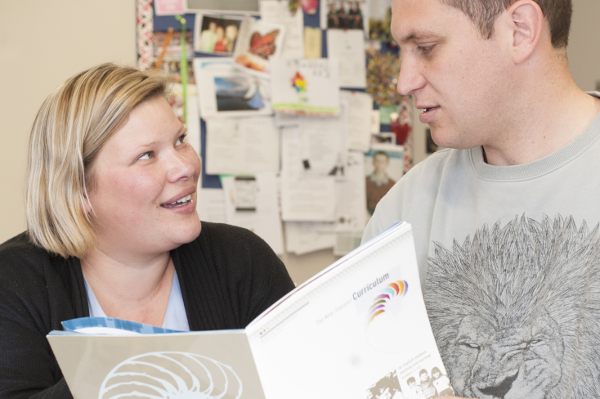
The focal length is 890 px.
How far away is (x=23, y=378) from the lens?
3.93 feet

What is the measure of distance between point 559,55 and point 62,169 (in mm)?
813

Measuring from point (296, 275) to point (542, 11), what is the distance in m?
2.27

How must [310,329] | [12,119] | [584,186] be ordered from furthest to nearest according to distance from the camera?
[12,119]
[584,186]
[310,329]

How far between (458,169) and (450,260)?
154 millimetres

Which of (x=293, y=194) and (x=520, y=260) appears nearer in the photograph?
(x=520, y=260)

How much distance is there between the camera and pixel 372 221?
153 cm

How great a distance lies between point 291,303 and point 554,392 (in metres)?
0.52

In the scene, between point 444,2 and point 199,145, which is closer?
point 444,2

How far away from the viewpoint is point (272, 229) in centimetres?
343

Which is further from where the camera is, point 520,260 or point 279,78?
point 279,78

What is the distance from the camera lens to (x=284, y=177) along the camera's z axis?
11.3 feet

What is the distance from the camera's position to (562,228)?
122cm

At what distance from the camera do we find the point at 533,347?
1.21 metres

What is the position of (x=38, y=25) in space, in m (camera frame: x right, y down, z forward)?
(-0.94, -0.62, 3.23)

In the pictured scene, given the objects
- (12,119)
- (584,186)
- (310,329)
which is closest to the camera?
(310,329)

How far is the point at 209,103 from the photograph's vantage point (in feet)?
11.1

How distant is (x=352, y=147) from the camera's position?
3.54 m

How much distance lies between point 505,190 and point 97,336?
69cm

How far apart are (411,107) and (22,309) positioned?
257cm

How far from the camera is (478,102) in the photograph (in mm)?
1285

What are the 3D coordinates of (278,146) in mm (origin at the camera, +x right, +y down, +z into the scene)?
(-84, -201, 3443)

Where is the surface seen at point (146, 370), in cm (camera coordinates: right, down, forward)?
(-15, 17, 86)
